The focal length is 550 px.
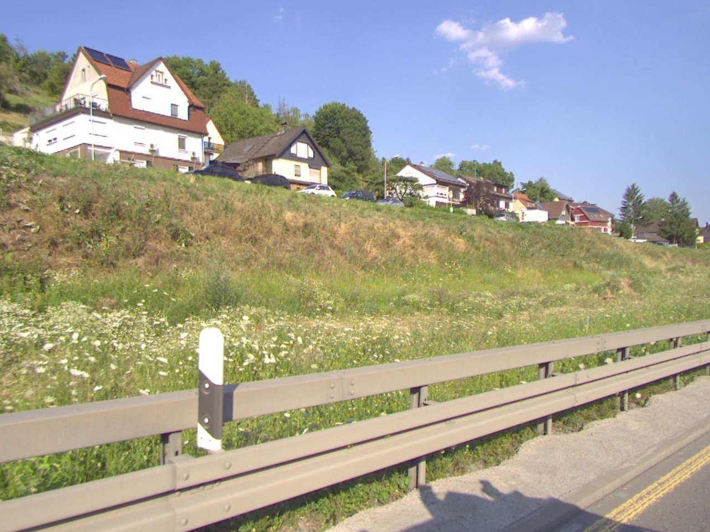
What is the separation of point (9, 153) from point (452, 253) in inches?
1001

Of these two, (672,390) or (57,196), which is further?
(57,196)

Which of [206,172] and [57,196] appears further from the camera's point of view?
[206,172]

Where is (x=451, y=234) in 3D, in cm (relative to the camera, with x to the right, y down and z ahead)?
(697, -221, 4124)

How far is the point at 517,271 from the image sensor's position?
122 feet

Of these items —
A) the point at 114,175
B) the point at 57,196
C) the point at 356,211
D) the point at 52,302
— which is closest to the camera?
the point at 52,302

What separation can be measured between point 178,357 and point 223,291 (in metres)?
7.86

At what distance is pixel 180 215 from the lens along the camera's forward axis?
19.9 meters

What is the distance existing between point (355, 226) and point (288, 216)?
5496 millimetres

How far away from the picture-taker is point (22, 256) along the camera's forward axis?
12778 millimetres

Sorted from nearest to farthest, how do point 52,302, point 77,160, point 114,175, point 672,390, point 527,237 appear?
1. point 672,390
2. point 52,302
3. point 114,175
4. point 77,160
5. point 527,237

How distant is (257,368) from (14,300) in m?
6.42

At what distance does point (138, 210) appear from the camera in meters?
17.0

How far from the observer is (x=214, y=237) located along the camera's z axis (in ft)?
66.1

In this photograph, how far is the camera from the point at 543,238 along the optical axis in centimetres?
5110

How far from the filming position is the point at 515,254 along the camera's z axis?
134 ft

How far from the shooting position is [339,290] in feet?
65.3

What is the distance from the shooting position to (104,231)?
15642 mm

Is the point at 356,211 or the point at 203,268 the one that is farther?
the point at 356,211

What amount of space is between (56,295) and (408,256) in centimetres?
2251

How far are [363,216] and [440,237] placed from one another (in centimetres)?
658

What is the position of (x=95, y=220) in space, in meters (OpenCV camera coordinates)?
(-7.87, -1.35, 16.02)

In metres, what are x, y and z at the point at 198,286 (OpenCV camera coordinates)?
(-4.04, 0.53, 13.86)
